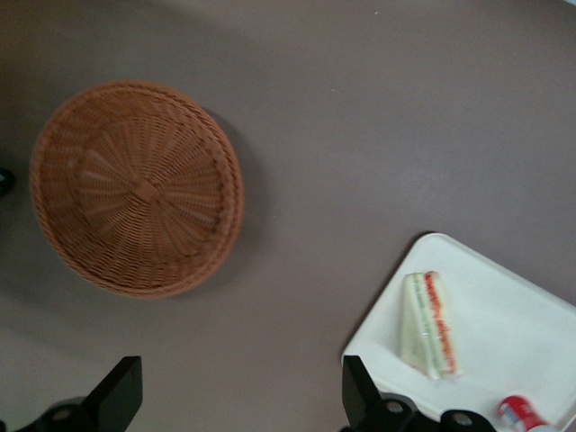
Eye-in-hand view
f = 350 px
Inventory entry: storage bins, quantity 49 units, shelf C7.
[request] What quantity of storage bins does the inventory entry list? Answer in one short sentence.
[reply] The entry lists 49 units of storage bins.
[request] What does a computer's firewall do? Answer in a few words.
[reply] Filters network traffic
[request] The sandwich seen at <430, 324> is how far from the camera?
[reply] Maybe 19.0 in.
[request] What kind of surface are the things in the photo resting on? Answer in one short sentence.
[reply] They are resting on a plain, smooth grey surface.
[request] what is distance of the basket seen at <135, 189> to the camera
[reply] 19.8 in.
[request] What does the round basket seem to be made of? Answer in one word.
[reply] Wicker
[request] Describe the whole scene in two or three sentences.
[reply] An empty round basket sits at the left, and a white tray is at the lower right. On the tray are a wedge-shaped sandwich and a small red and white object that is partly out of view. Two dark gripper fingers reach in from the bottom edge.
